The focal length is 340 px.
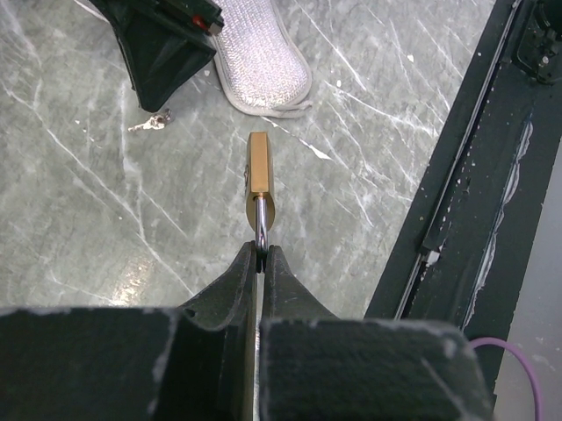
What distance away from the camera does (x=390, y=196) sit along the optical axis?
368 mm

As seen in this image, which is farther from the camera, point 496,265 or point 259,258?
point 496,265

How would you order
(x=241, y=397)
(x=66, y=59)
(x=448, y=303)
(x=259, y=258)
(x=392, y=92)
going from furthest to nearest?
(x=392, y=92), (x=448, y=303), (x=66, y=59), (x=259, y=258), (x=241, y=397)

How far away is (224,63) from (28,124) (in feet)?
0.594

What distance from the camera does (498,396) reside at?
1.152 feet

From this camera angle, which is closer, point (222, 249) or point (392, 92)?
point (222, 249)

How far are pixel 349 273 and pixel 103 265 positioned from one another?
224 mm

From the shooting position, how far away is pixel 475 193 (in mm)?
394

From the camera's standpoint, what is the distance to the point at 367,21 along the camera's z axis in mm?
403

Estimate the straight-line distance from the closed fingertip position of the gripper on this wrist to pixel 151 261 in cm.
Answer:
18.3

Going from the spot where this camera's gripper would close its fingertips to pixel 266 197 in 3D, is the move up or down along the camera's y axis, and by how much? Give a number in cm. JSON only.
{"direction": "up", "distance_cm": 2.4}

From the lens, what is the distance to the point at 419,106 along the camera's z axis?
0.399m

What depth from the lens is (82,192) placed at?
11.56 inches

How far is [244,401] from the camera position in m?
0.077

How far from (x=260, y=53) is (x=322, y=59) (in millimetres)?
76

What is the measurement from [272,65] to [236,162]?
106mm

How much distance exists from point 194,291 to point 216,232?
5.5cm

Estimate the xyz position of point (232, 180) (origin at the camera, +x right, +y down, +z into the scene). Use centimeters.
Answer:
(-4.5, -3.1, 32.8)

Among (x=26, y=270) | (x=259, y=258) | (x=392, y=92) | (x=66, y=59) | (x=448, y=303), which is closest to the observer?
(x=259, y=258)

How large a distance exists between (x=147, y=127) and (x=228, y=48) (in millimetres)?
111

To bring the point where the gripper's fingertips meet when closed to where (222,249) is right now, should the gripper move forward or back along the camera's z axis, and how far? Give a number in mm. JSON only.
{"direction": "forward", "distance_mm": 165}

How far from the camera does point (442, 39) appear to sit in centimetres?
42.8

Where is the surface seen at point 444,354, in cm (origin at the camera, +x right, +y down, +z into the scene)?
(1.5, 1.3, 3.2)

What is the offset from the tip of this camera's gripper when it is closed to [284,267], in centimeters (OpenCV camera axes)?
(0.7, 0.0, -3.6)

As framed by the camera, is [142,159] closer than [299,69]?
Yes

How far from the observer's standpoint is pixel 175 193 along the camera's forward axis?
313mm

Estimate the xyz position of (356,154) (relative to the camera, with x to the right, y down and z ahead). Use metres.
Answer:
(0.082, -0.062, 0.367)
